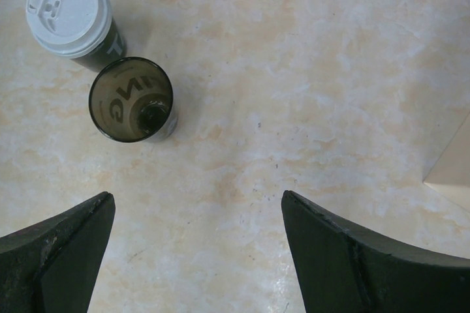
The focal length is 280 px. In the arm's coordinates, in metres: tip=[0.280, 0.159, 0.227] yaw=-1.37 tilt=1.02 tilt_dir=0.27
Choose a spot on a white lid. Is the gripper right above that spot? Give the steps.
White lid: pixel (69, 23)
Where the gripper would land: (218, 199)
Error right in the picture ≈ -0.148 m
Error up in the picture ≈ 0.180 m
Picture right, in the arm's axes = (cos(yaw), sin(yaw)) = (cos(-1.37), sin(-1.37)) = (0.199, -0.980)
Picture up, in the arm's axes = (-sin(yaw), cos(yaw)) = (0.980, 0.199)
Move = error right × picture right + error up × picture up = -0.148 × (0.199, -0.980) + 0.180 × (0.980, 0.199) = (0.147, 0.181) m
Goal = tip + move = (0.280, 0.159) + (0.147, 0.181) = (0.427, 0.340) m
Length of the move = √(0.147² + 0.181²) = 0.233 m
Lined up (within 0.02 m)? 0.233 ≥ 0.02, so no
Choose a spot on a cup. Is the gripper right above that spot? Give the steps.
Cup: pixel (132, 113)
Where the gripper would land: (218, 199)
Error right in the picture ≈ -0.111 m
Error up in the picture ≈ 0.110 m
Picture right, in the arm's axes = (cos(yaw), sin(yaw)) = (cos(-1.37), sin(-1.37)) = (0.199, -0.980)
Picture up, in the arm's axes = (-sin(yaw), cos(yaw)) = (0.980, 0.199)
Move = error right × picture right + error up × picture up = -0.111 × (0.199, -0.980) + 0.110 × (0.980, 0.199) = (0.086, 0.131) m
Goal = tip + move = (0.280, 0.159) + (0.086, 0.131) = (0.366, 0.290) m
Length of the move = √(0.086² + 0.131²) = 0.157 m
Lined up (within 0.02 m)? 0.157 ≥ 0.02, so no
